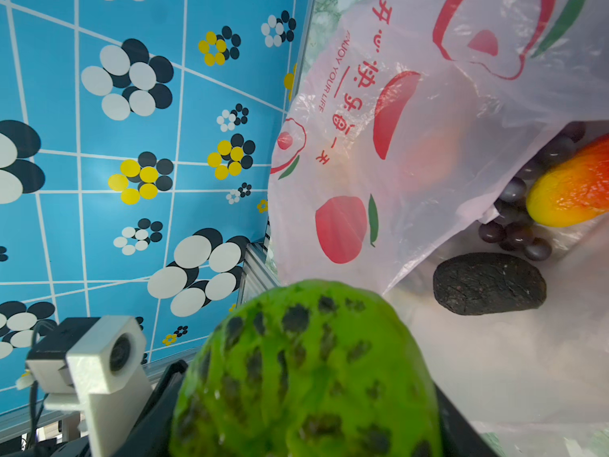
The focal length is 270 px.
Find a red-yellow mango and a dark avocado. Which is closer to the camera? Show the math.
Red-yellow mango: pixel (596, 181), depth ≈ 16.9 cm
Dark avocado: pixel (487, 283), depth ≈ 21.9 cm
Compare the depths: 16.9 < 21.9
Answer: red-yellow mango
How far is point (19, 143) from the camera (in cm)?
35.7
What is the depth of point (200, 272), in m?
0.614
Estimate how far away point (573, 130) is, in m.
0.182
